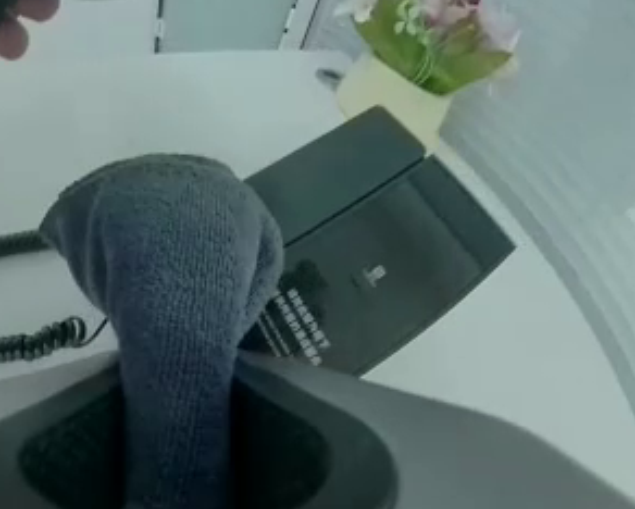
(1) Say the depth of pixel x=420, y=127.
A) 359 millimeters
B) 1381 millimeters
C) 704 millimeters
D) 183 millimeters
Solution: A
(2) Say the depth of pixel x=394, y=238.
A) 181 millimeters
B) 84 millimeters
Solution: A
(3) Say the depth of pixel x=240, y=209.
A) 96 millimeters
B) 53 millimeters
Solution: A
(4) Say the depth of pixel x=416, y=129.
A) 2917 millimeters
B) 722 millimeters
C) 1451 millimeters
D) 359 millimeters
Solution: D
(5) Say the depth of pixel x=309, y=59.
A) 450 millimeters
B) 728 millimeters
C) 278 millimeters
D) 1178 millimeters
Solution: A
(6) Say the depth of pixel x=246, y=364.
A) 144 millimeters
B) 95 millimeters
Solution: B
